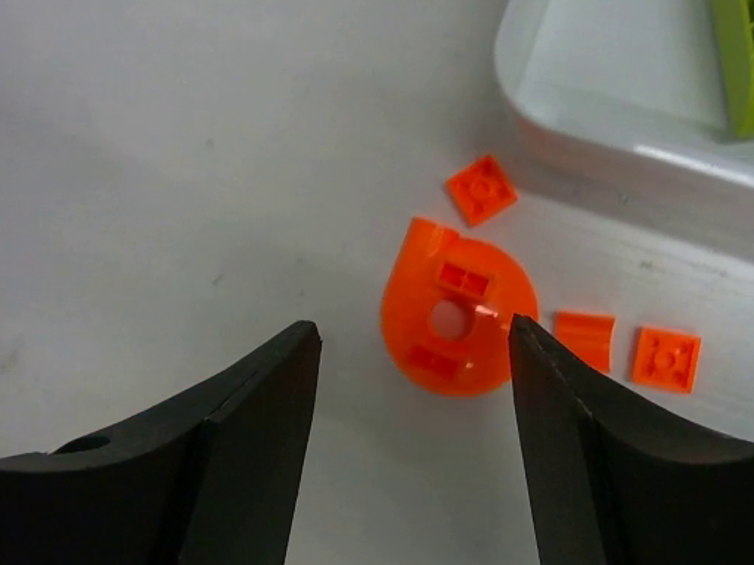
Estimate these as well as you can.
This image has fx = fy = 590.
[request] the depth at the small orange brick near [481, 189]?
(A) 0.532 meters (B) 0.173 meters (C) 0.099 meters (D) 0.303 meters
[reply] B
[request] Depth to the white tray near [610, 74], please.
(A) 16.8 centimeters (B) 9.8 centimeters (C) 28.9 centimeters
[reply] A
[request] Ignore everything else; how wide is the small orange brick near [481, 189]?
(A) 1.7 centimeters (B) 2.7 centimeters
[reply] A
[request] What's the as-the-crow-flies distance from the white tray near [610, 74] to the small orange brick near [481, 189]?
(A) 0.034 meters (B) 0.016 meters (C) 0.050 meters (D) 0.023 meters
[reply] C
